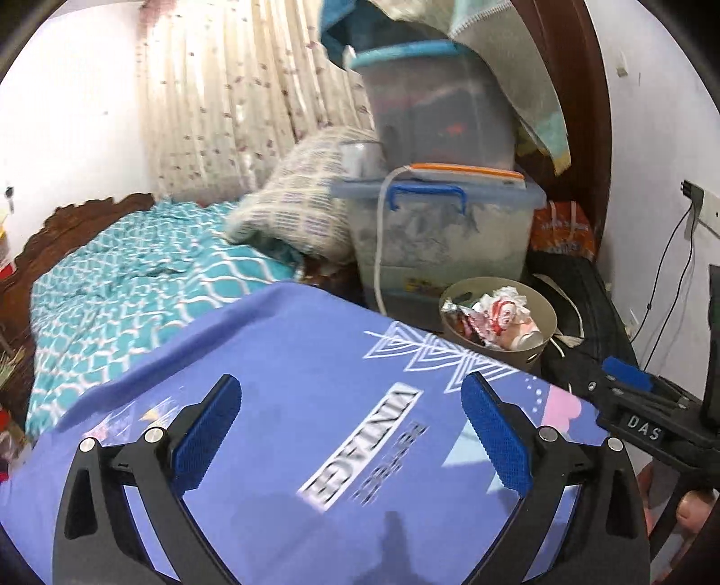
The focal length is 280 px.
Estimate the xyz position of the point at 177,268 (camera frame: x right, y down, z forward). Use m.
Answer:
(-0.655, -0.126, 0.878)

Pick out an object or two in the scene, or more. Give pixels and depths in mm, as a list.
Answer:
- purple printed cloth [293, 360]: 393 mm

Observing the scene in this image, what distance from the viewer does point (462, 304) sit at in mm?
530

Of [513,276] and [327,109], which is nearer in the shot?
[513,276]

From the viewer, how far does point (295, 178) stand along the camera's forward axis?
0.720 m

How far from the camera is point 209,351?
1.467 feet

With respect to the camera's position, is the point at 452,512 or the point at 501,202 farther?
the point at 501,202

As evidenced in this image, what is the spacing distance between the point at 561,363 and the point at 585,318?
0.191 meters

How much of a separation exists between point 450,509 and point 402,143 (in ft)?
2.070

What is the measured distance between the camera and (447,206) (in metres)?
0.494

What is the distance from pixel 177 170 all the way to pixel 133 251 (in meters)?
0.780

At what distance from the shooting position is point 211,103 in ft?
3.918

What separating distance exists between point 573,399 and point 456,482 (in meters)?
0.173

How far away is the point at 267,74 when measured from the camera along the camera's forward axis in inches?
39.35

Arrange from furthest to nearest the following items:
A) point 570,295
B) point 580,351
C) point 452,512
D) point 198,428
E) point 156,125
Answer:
point 156,125
point 570,295
point 580,351
point 452,512
point 198,428

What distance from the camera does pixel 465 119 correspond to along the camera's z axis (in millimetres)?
438

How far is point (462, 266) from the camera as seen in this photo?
1.832 ft

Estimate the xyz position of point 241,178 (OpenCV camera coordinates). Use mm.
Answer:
(-666, -741, 1445)
